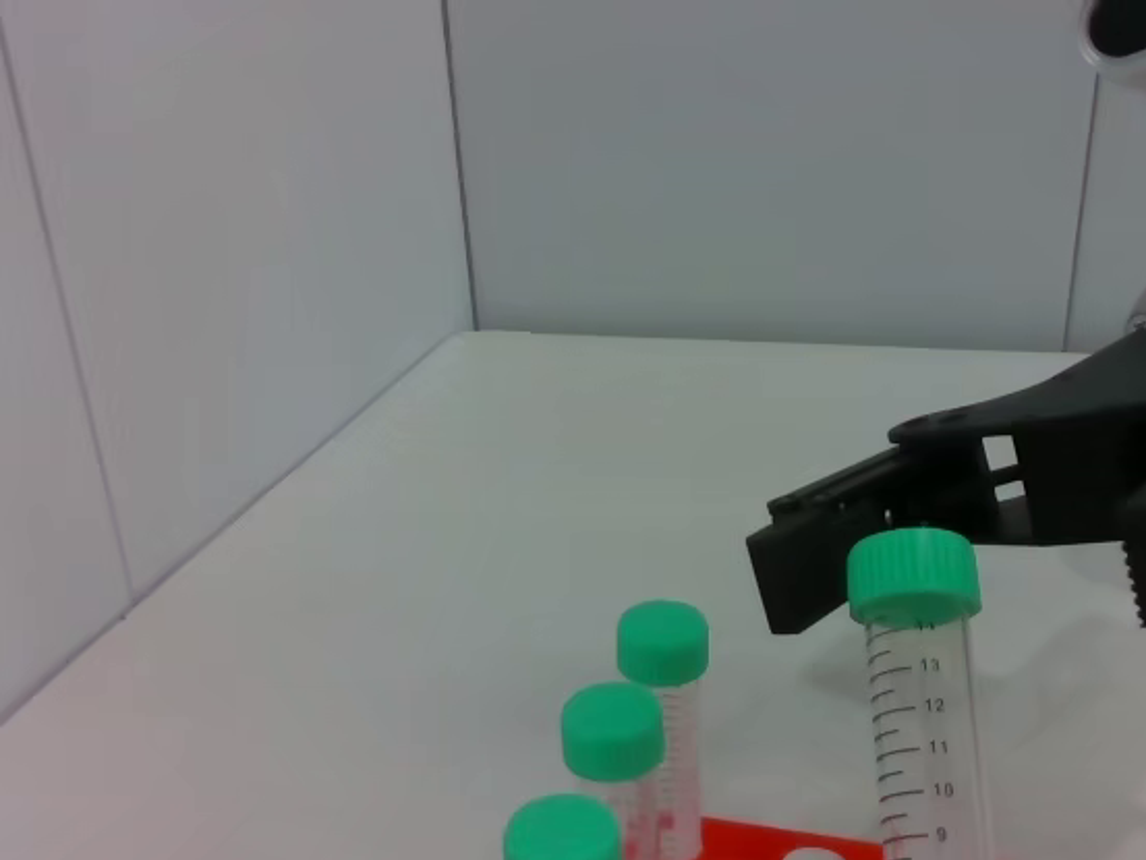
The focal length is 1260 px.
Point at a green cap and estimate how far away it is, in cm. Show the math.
Pixel: (564, 840)
Edges: (504, 855), (620, 855)
Size in the image = 620 − 504 = 116 px
Real size ≈ 2.0 cm
Depth = focal length × real size ÷ size in the image = 1260 × 2.0 ÷ 116 = 21.7 cm
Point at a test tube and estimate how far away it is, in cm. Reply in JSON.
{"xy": [610, 720], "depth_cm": 24.9}
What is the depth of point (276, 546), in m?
0.56
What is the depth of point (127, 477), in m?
0.50
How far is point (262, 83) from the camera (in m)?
0.57
